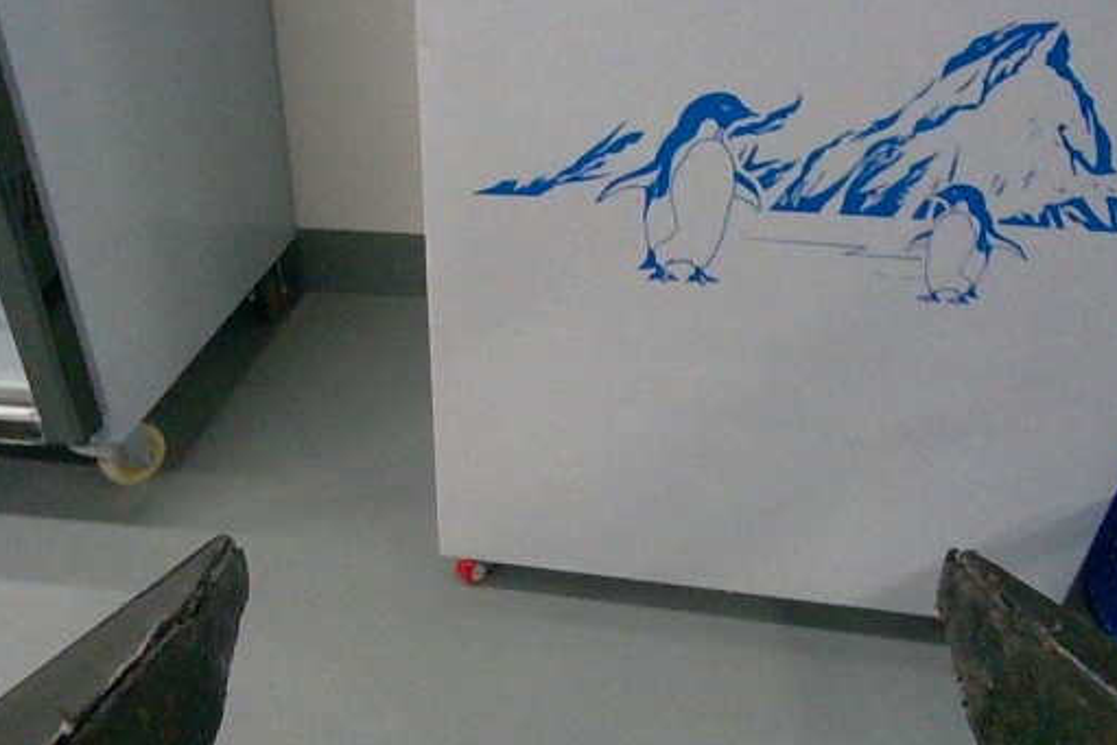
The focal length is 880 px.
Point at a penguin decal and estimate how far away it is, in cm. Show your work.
Location: (691, 184)
Endpoints: (641, 265), (740, 100)
Span in the image = sqrt((740 - 641)^2 + (265 - 100)^2) = 192 px
Actual span: about 11.7 cm
Distance = focal length * actual span / span in the image = 880 * 11.7 / 192 = 53.6 cm
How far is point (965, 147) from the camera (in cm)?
48.7
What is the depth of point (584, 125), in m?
0.52
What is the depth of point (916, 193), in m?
0.51
